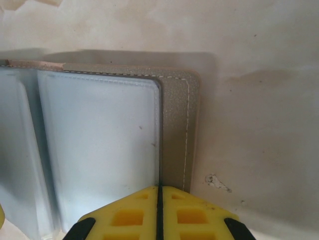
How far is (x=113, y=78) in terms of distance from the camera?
8.0cm

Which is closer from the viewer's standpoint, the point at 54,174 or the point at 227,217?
the point at 227,217

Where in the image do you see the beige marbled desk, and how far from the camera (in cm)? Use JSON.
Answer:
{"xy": [259, 125], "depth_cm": 7.3}

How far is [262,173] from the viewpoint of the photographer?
0.078 m

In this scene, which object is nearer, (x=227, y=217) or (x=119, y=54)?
(x=227, y=217)

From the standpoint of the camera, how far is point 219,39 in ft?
0.227

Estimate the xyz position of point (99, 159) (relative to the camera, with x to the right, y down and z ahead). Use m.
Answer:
(-0.029, 0.018, 0.094)

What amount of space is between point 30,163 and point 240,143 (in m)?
0.102

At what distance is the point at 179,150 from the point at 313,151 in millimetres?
49

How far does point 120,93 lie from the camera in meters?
0.081

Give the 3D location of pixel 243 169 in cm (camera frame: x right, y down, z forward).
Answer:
(3.5, 2.0, 8.0)

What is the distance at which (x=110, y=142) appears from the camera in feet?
0.292

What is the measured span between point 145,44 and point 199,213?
0.067m

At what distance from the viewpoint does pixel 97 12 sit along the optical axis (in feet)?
0.266

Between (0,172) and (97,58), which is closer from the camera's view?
(97,58)

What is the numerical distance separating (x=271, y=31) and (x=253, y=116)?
29 mm

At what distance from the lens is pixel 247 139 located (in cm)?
7.6

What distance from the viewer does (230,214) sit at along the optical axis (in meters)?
0.065
